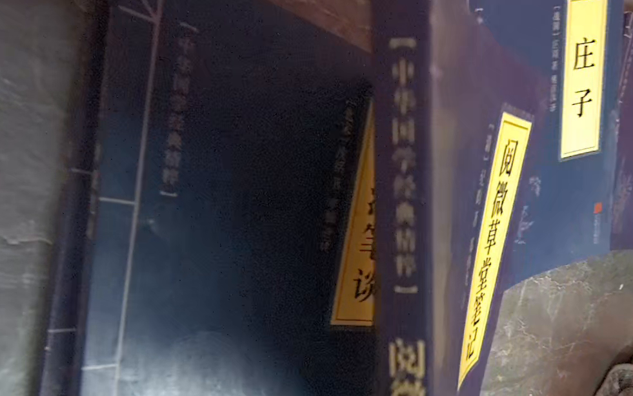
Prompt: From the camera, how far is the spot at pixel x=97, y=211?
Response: 14.3 cm

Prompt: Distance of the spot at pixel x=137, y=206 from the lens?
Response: 14.8 cm

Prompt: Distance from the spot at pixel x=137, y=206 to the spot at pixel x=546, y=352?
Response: 36.8 cm

